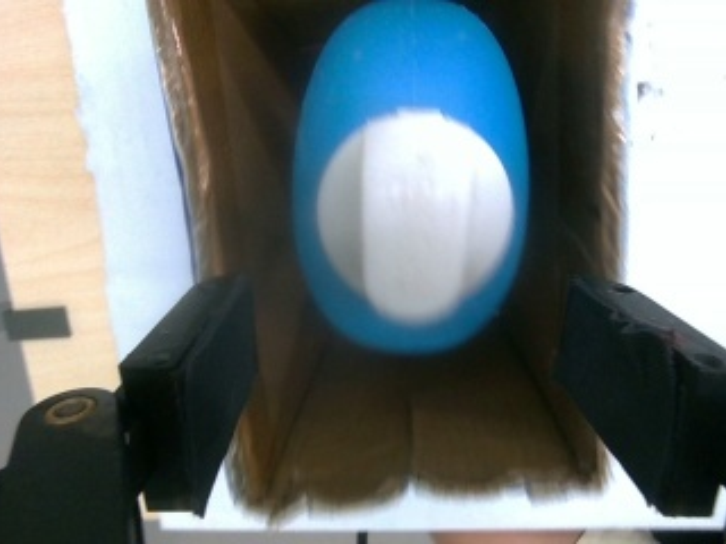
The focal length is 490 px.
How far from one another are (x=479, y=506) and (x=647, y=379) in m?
0.274

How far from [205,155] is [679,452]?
109mm

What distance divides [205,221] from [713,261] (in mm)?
278

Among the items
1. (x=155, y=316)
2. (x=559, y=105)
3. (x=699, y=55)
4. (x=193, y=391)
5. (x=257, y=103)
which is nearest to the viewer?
(x=193, y=391)

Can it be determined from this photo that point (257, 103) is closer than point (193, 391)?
No

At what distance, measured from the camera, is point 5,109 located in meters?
0.304

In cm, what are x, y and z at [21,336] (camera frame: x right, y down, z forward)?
(-23.5, 4.4, 33.4)

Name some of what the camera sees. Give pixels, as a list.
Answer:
- blue bottle (411, 180)

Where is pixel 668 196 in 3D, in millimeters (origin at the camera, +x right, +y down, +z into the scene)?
(165, -41, 265)

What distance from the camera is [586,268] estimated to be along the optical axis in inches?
4.11

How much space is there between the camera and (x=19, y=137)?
30.6cm

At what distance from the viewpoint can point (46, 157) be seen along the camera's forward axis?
1.007ft

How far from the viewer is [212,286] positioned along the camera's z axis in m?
0.092

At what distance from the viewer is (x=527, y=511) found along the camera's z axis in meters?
0.309

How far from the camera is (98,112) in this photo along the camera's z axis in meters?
0.289

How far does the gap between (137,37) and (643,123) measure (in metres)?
0.283

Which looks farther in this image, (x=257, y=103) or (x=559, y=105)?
(x=257, y=103)

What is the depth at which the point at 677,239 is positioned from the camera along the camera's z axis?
10.60 inches
